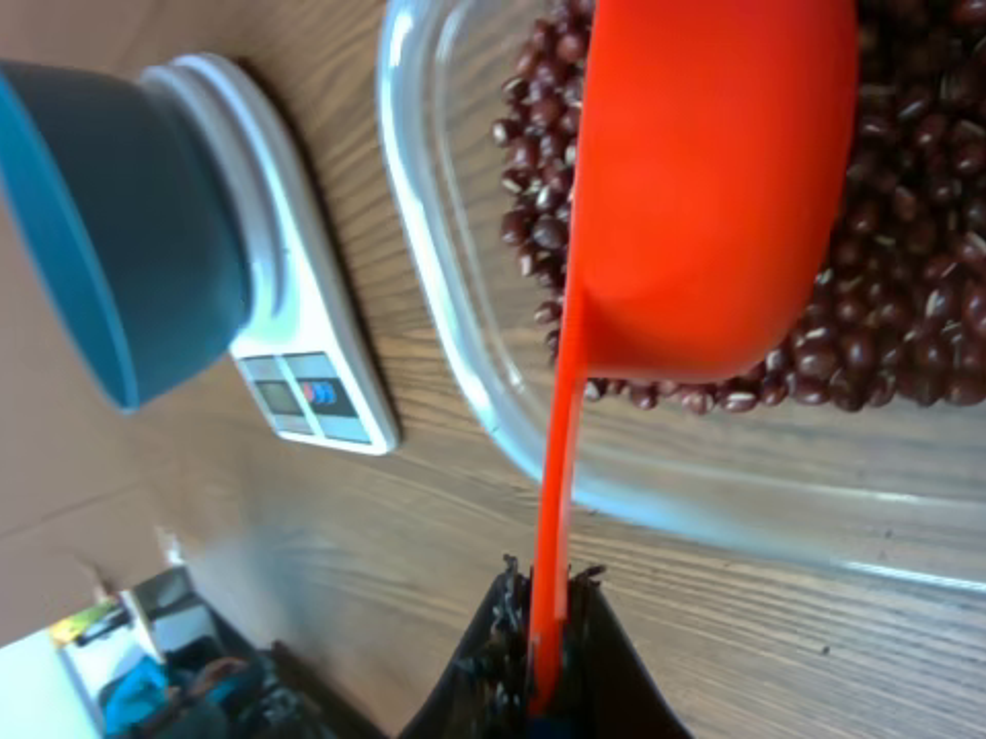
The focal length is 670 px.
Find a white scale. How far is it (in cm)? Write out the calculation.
Location: (300, 352)
Edge pixels: (194, 56), (335, 449)
Span in pixels = √((335 − 194)² + (449 − 56)²) = 418 px
True span ≈ 21.3 cm
Depth = focal length × true span ÷ span in pixels = 670 × 21.3 ÷ 418 = 34.1 cm
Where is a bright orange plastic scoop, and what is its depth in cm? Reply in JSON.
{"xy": [719, 79], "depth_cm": 8.6}
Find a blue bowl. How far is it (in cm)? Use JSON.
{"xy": [103, 171], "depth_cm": 25.9}
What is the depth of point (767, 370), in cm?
13.7
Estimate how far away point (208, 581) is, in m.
0.950
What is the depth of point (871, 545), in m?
0.181
